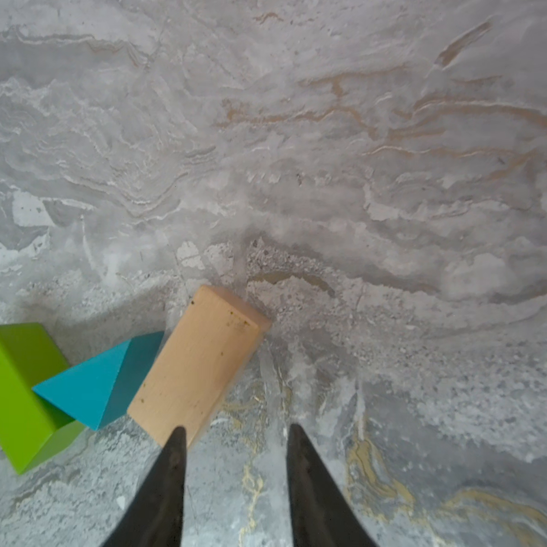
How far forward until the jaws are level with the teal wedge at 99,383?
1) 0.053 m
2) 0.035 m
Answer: 2) 0.035 m
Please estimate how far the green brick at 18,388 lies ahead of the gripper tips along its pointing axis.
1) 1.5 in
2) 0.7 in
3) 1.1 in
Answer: 1) 1.5 in
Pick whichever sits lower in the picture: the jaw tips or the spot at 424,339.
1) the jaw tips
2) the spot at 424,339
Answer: 1) the jaw tips
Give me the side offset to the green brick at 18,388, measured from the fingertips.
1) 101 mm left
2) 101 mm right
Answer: 1) 101 mm left
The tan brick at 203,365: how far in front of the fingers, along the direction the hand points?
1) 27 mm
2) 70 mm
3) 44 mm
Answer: 1) 27 mm
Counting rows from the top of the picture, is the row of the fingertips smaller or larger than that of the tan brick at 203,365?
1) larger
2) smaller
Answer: 1) larger
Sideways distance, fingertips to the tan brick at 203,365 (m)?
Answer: 0.015 m left
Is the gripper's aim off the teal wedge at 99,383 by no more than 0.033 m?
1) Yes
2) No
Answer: 2) No
